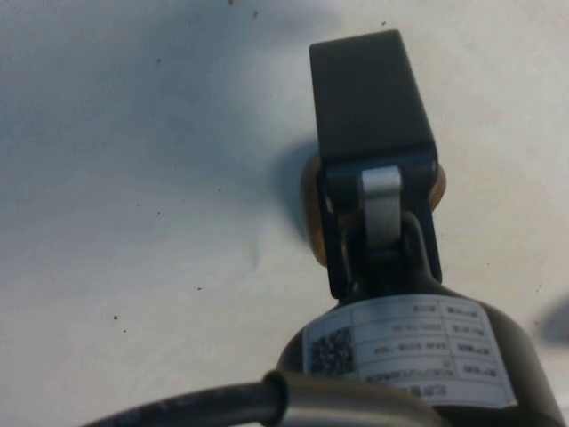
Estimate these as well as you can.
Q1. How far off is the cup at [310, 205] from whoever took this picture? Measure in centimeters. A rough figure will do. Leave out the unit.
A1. 28

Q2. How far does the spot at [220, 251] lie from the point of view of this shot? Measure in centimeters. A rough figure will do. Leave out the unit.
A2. 33

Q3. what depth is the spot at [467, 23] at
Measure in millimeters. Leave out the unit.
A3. 237

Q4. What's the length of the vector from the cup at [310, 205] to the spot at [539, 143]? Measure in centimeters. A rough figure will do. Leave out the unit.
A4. 13

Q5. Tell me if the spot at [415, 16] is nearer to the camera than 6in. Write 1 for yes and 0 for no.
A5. 0

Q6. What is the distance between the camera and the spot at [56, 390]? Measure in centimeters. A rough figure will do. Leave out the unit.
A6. 43

